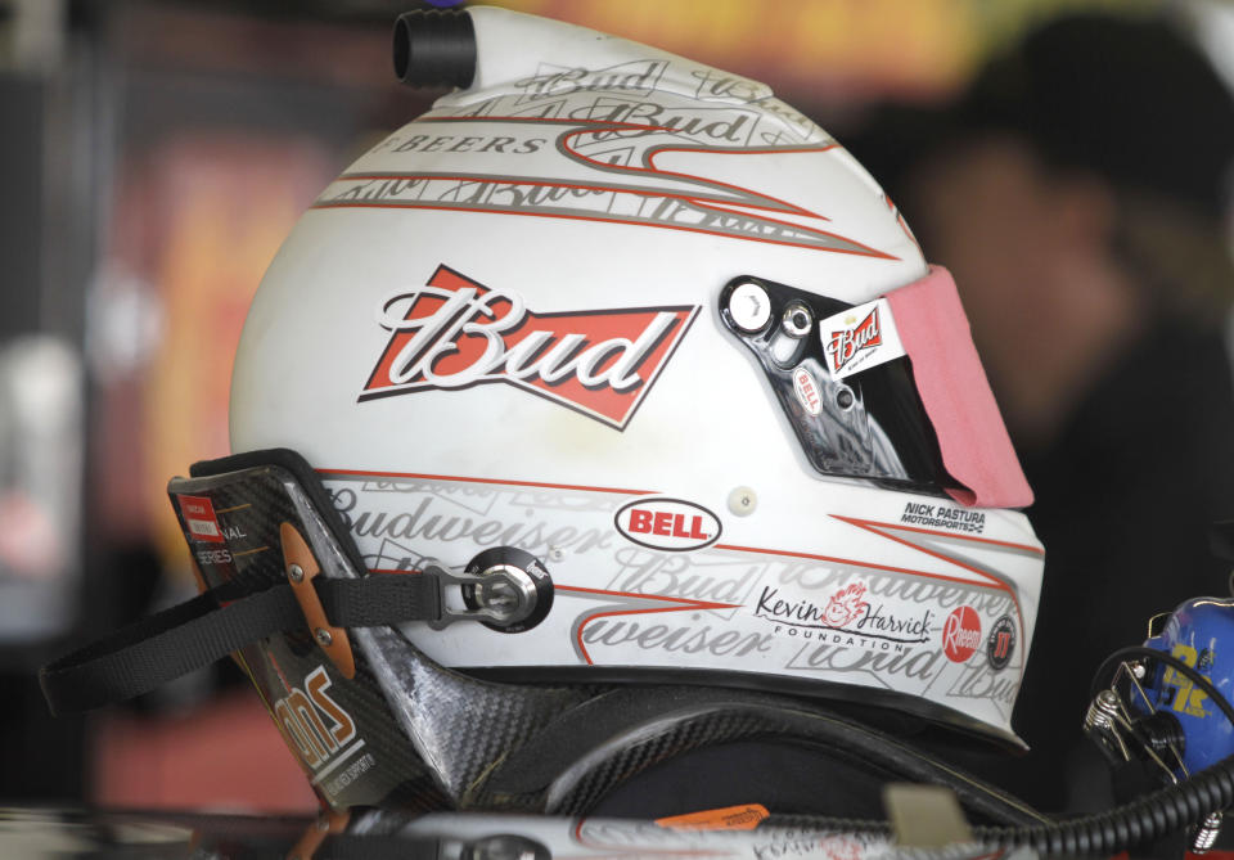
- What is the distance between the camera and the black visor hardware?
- 78.2 centimetres.
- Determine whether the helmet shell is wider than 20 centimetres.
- Yes.
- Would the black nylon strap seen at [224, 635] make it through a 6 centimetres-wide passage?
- Yes.
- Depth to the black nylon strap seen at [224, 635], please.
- 75.9 centimetres.
